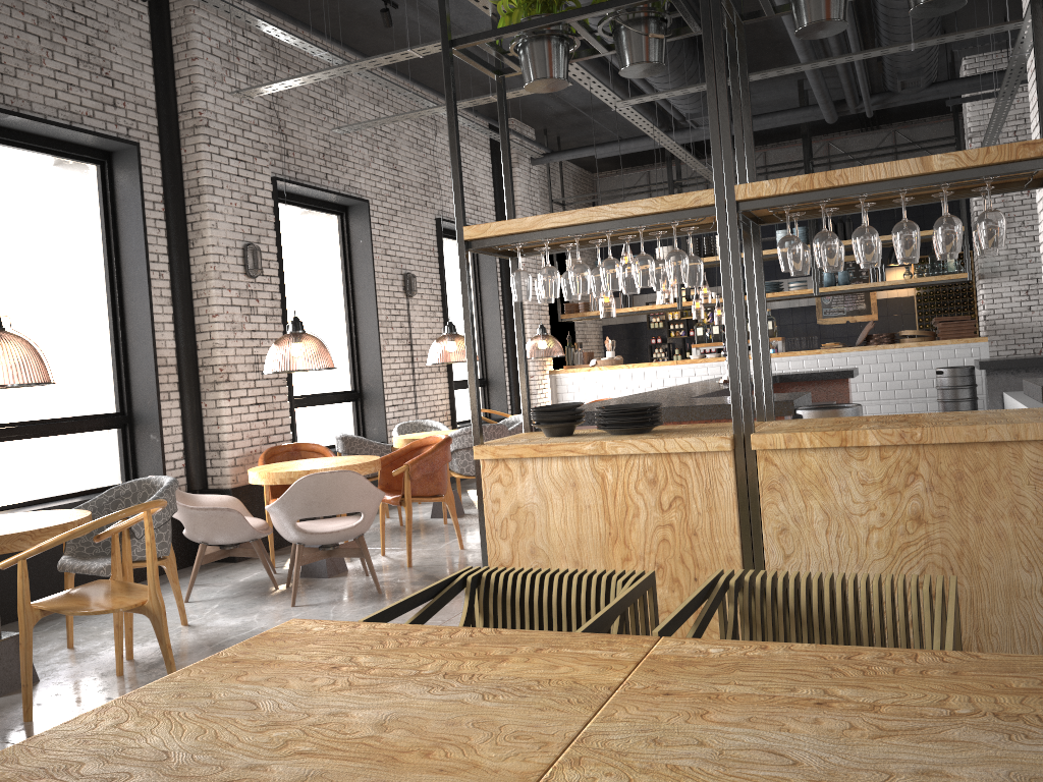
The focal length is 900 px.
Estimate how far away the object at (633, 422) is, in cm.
408.6
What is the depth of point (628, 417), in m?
4.06
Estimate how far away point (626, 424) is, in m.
4.06
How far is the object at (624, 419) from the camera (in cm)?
408.7
